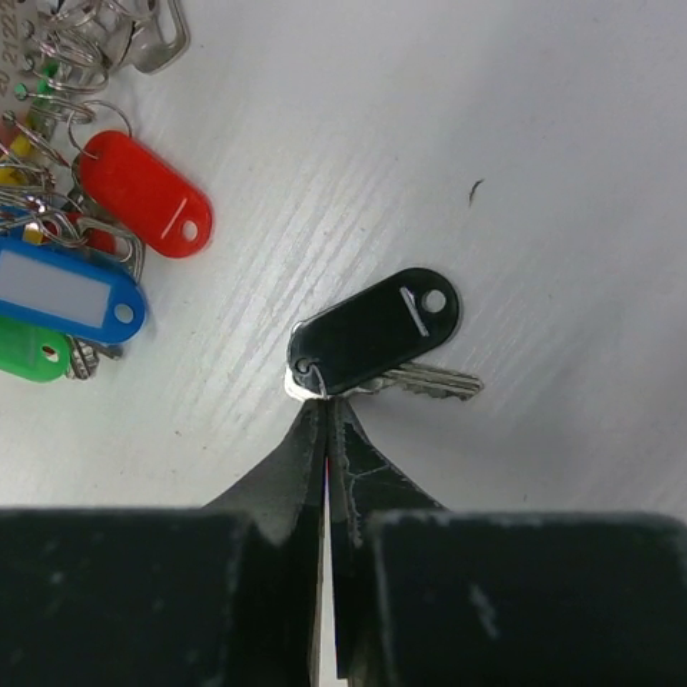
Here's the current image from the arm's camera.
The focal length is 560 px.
**Suppose the picture were reflected as in a mirror. Where would the gripper sit relative to the blue tag near (40, 286), right or left?**
left

**If the blue tag near (40, 286) were pushed sideways until it fit snugly against the black tag near (397, 321), which way would it travel in the photo, left or right?**
right

**Sweeping right in the camera image, does the gripper travel away from or toward the red tag near (123, 178)?**
away from

**Sliding the red tag near (123, 178) straight sideways out of the frame, which way is the longer trip, right or left?**
right

